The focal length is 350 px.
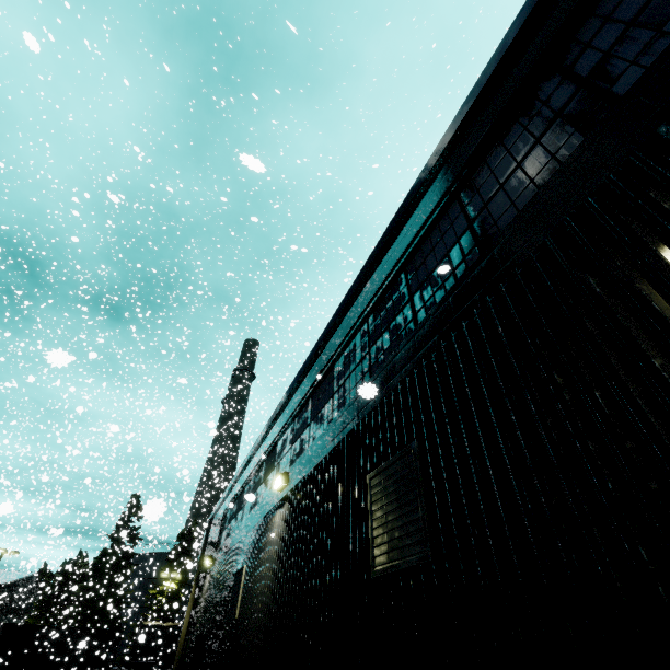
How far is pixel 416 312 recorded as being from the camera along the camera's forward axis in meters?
4.55

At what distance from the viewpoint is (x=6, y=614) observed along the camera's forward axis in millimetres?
39759

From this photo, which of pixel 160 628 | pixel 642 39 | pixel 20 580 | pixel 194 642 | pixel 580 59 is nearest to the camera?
pixel 642 39

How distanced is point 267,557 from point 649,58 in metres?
8.57

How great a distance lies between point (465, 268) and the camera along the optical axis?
150 inches

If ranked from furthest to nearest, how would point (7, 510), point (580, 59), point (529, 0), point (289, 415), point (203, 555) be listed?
point (203, 555)
point (289, 415)
point (7, 510)
point (529, 0)
point (580, 59)

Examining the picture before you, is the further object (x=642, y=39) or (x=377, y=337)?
(x=377, y=337)

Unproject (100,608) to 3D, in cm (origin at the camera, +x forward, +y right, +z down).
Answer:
(4159, -2799, 3259)

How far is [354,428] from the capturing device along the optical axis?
493cm

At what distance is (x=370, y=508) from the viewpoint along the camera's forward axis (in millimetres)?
3830

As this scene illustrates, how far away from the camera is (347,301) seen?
21.6 feet

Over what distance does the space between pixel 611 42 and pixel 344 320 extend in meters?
4.95

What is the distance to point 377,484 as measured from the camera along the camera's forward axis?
3.88 m

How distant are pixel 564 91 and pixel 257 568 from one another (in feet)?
29.8

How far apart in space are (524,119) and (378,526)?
445cm

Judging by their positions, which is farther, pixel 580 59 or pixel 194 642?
pixel 194 642

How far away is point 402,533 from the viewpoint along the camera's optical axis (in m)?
3.21

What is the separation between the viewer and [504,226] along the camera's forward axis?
3.43m

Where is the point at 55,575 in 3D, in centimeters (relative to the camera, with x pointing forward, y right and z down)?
(3914, -3137, 2698)

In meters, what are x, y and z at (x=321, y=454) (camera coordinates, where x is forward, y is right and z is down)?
(5.84, -0.23, 2.00)

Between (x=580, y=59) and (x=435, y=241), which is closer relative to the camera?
(x=580, y=59)

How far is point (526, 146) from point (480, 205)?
2.19 feet

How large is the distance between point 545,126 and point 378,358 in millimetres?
3289
